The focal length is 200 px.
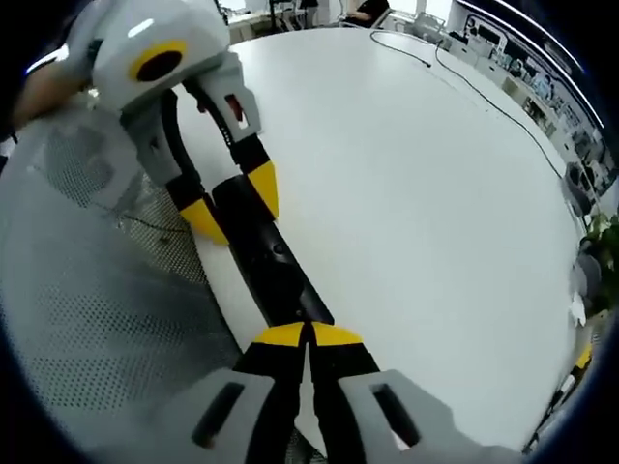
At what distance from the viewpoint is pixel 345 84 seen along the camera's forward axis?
0.862ft

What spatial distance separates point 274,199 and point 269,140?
10.2cm

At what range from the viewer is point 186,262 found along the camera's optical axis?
158mm

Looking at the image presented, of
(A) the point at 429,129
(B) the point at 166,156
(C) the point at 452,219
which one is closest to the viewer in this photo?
(B) the point at 166,156

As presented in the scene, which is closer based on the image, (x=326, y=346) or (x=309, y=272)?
(x=326, y=346)

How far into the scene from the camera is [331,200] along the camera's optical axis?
0.177m

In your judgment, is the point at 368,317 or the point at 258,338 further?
the point at 368,317

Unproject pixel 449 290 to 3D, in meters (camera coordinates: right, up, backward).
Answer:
(0.122, -0.051, -0.139)

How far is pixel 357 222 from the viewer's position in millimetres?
167

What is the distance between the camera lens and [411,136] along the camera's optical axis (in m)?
0.210

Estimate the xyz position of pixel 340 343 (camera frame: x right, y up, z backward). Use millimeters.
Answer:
(15, -49, -79)

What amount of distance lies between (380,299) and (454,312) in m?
0.073

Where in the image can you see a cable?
[484,96]

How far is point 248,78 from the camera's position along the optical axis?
0.292 meters

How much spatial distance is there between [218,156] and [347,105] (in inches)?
7.10

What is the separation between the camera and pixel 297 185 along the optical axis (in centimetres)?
18.4

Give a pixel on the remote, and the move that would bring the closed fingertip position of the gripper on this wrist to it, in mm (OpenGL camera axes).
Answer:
(263, 261), offset (-42, 35, -11)

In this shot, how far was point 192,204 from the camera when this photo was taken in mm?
122

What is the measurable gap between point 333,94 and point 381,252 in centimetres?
23.9
